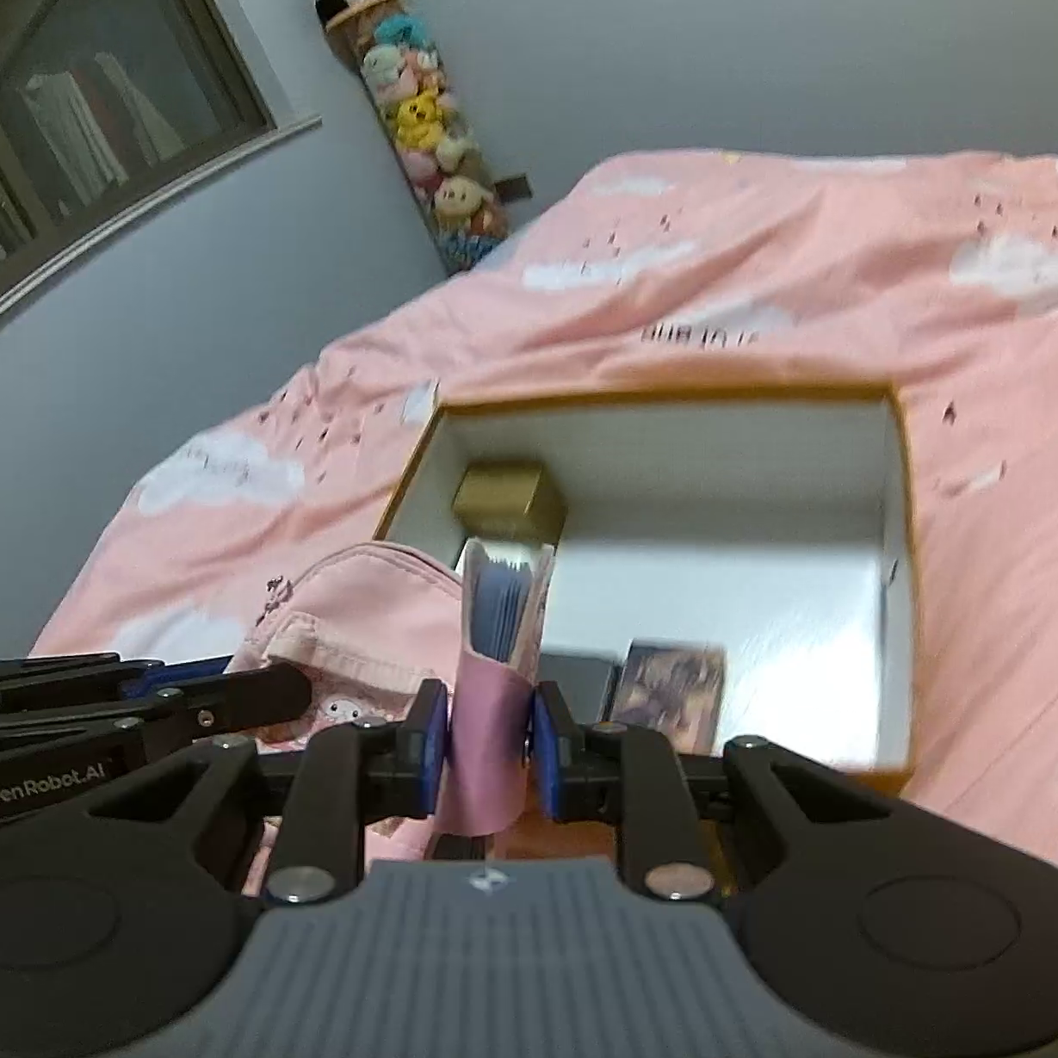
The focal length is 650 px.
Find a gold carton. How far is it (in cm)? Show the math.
Pixel: (505, 497)
Opposite edges: (455, 492), (568, 506)
Apparent span = √((568 − 455)² + (506 − 492)²) = 114 px
Actual span ≈ 8.4 cm
Distance = focal length × actual span / apparent span = 650 × 8.4 / 114 = 47.9 cm
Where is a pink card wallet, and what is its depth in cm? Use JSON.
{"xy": [492, 703], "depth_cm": 13.2}
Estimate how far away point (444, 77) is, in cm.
172.2
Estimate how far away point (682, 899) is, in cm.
5.3
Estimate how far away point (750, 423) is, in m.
0.365
